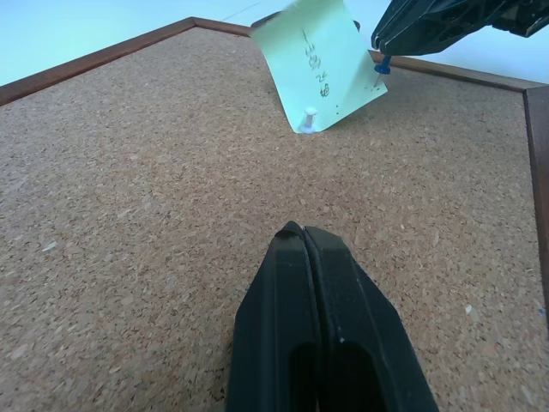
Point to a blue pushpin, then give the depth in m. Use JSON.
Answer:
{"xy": [382, 65], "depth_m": 0.159}

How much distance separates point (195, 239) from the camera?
0.12 m

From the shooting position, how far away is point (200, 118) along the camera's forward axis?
177 mm

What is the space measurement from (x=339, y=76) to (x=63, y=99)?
6.08 inches

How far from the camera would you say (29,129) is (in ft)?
0.54

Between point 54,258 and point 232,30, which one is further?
point 232,30

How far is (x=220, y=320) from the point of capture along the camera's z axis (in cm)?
9.5

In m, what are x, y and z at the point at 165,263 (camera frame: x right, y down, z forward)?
(-0.035, 0.018, 0.108)

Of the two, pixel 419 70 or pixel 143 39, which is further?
pixel 143 39

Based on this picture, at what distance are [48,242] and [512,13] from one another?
0.721 ft

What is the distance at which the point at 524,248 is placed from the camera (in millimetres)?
119

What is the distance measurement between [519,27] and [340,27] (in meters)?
0.09

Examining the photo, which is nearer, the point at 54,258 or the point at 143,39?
the point at 54,258

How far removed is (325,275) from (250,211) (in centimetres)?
6.1

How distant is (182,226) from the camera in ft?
0.40

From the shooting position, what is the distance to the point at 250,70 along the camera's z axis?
0.23 m

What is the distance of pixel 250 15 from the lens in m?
0.37

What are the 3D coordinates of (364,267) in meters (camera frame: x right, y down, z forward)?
(0.030, 0.020, 0.111)

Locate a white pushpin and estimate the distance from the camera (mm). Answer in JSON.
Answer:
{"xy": [308, 114], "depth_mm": 172}
